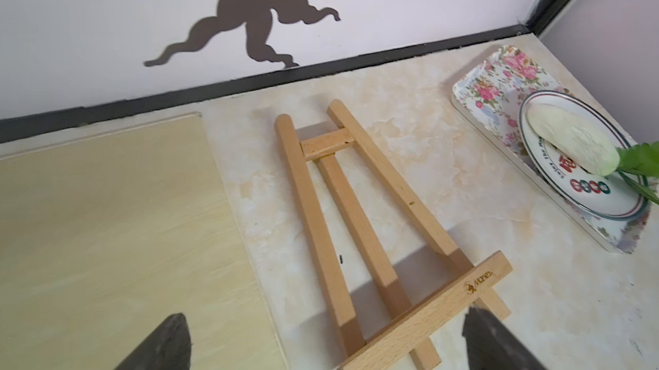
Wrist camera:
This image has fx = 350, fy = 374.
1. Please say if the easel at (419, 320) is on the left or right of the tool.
Right
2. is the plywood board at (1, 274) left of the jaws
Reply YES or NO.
YES
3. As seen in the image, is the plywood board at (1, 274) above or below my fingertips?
Above
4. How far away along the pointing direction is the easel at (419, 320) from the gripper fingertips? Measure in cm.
13.6 centimeters
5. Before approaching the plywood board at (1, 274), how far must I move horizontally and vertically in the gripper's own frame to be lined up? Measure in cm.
25.4 centimeters to the left and 12.7 centimeters down
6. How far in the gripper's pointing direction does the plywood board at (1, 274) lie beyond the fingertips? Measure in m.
0.138 meters
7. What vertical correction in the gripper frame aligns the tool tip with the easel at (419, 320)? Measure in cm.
17.5 centimeters down
